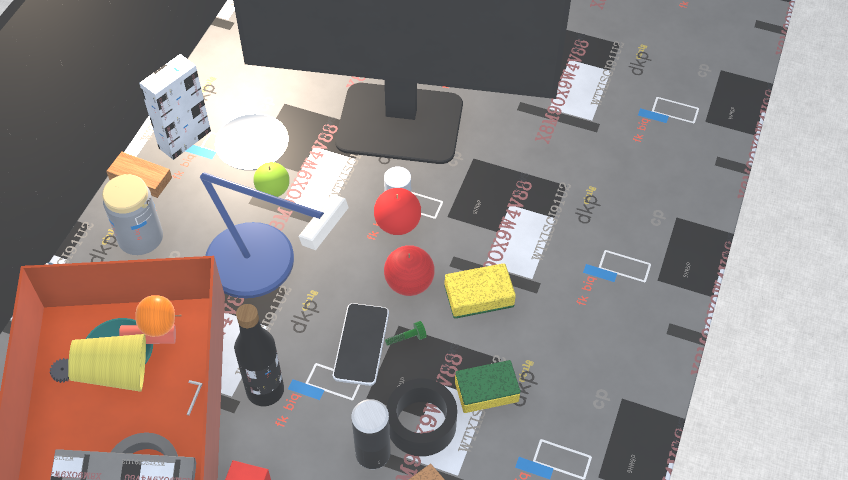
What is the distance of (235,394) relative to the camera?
1.75m

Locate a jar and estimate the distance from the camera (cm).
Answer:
[132,214], 181.0 cm

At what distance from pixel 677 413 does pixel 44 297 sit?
40.49 inches

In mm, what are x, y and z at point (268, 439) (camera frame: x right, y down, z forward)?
(-238, 305, 1711)

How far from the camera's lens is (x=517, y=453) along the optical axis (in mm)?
1700

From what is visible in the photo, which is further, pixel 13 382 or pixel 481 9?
pixel 481 9

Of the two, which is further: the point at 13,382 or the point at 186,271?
the point at 186,271

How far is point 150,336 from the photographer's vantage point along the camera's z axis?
1750 mm

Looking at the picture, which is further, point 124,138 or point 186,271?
point 124,138

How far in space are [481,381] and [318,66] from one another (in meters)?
0.64

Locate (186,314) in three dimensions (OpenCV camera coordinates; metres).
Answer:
(-0.389, 0.122, 1.835)

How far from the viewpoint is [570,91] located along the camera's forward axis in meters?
2.12

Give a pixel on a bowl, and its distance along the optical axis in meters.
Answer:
(251, 141), 2.045 meters

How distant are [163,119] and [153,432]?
551 millimetres

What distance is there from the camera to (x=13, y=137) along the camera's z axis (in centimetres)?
203.1

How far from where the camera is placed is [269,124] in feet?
6.72

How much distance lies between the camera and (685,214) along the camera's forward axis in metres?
1.96

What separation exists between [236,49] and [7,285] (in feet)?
2.08

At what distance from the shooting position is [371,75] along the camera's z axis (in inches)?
77.70
